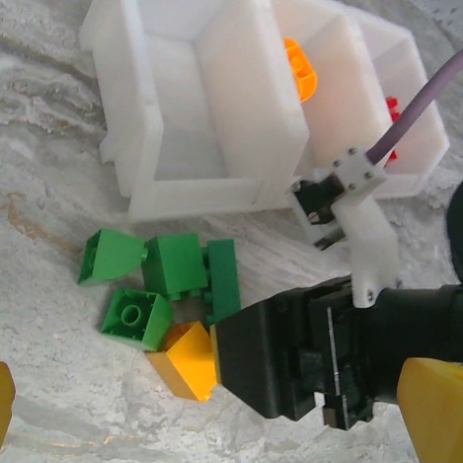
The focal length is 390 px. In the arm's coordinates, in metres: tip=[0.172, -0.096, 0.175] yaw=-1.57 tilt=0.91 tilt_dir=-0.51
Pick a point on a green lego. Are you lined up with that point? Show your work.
Green lego: at (137, 321)
Where the gripper would land if lowered vertically: (54, 371)
Error right in the picture ≈ 0.042 m
Error up in the picture ≈ 0.030 m
Picture right, in the arm's axes = (cos(yaw), sin(yaw)) = (cos(-1.57), sin(-1.57)) = (0.001, -1.000)
Picture up, in the arm's axes = (-sin(yaw), cos(yaw)) = (1.000, 0.001)
Move = error right × picture right + error up × picture up = 0.042 × (0.001, -1.000) + 0.030 × (1.000, 0.001) = (0.030, -0.042) m
Goal = tip + move = (0.172, -0.096) + (0.030, -0.042) = (0.202, -0.138) m
Length of the move = √(0.030² + (-0.042)²) = 0.052 m
Lined up (within 0.02 m)? 0.052 ≥ 0.02, so no
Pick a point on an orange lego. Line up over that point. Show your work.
Orange lego: at (186, 362)
Where the gripper would land if lowered vertically: (54, 371)
Error right in the picture ≈ 0.073 m
Error up in the picture ≈ 0.005 m
Picture right, in the arm's axes = (cos(yaw), sin(yaw)) = (cos(-1.57), sin(-1.57)) = (0.001, -1.000)
Picture up, in the arm's axes = (-sin(yaw), cos(yaw)) = (1.000, 0.001)
Move = error right × picture right + error up × picture up = 0.073 × (0.001, -1.000) + 0.005 × (1.000, 0.001) = (0.005, -0.073) m
Goal = tip + move = (0.172, -0.096) + (0.005, -0.073) = (0.177, -0.169) m
Length of the move = √(0.005² + (-0.073)²) = 0.073 m
Lined up already (within 0.02 m)? 0.073 ≥ 0.02, so no
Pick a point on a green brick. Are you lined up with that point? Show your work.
Green brick: at (175, 271)
Where the gripper would land if lowered vertically: (54, 371)
Error right in the picture ≈ 0.062 m
Error up in the picture ≈ 0.062 m
Picture right, in the arm's axes = (cos(yaw), sin(yaw)) = (cos(-1.57), sin(-1.57)) = (0.001, -1.000)
Picture up, in the arm's axes = (-sin(yaw), cos(yaw)) = (1.000, 0.001)
Move = error right × picture right + error up × picture up = 0.062 × (0.001, -1.000) + 0.062 × (1.000, 0.001) = (0.062, -0.062) m
Goal = tip + move = (0.172, -0.096) + (0.062, -0.062) = (0.234, -0.158) m
Length of the move = √(0.062² + (-0.062)²) = 0.088 m
Lined up (within 0.02 m)? 0.088 ≥ 0.02, so no
